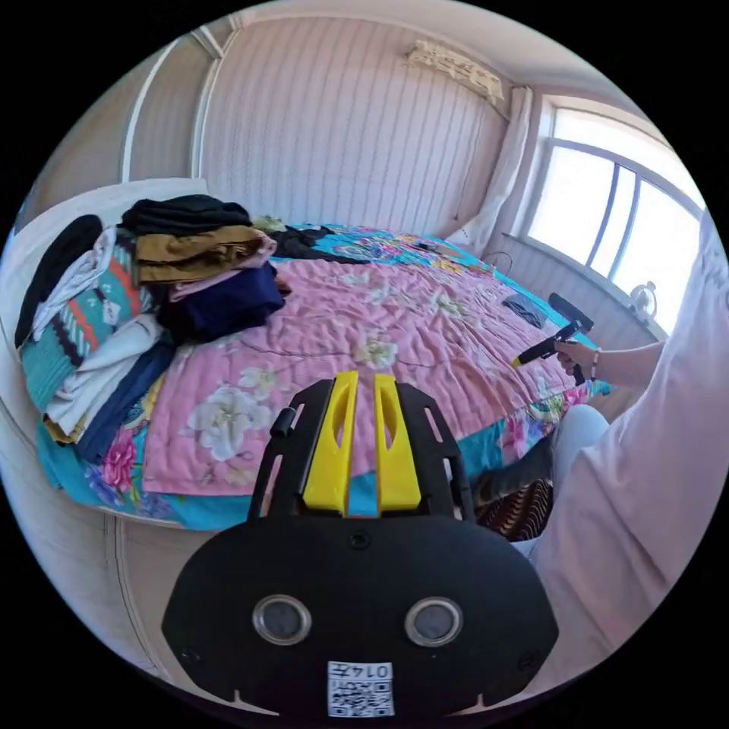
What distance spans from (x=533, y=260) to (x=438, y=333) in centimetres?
246.3

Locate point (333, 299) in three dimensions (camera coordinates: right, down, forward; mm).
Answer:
(-122, -259, 735)

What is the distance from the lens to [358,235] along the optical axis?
1.776m

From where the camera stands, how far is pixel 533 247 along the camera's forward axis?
6.113 ft

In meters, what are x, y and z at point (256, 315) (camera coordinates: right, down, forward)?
(-0.296, -0.150, 0.513)

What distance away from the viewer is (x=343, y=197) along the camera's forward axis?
1.931 meters

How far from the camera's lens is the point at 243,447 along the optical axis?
0.329m

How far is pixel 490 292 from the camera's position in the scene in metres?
1.194

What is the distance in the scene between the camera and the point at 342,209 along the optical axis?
2.036 metres

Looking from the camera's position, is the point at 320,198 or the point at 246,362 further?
the point at 320,198

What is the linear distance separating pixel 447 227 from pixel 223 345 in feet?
10.263

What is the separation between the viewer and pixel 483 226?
2219mm

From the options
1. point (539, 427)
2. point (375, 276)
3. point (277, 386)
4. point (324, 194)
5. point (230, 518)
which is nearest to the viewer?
point (230, 518)

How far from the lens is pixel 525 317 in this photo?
1021mm

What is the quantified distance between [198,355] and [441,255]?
6.449 ft

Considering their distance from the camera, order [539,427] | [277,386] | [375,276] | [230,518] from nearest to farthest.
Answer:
[230,518]
[277,386]
[539,427]
[375,276]

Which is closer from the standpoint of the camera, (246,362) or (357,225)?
(246,362)

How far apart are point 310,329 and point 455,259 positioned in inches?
68.88

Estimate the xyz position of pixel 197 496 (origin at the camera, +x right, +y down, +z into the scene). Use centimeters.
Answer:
(-30.5, 22.3, 27.1)

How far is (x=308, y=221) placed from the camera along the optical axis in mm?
2028

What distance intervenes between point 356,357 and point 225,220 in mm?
517

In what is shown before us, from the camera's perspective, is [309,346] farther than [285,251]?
No

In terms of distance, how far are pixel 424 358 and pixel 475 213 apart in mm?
3133
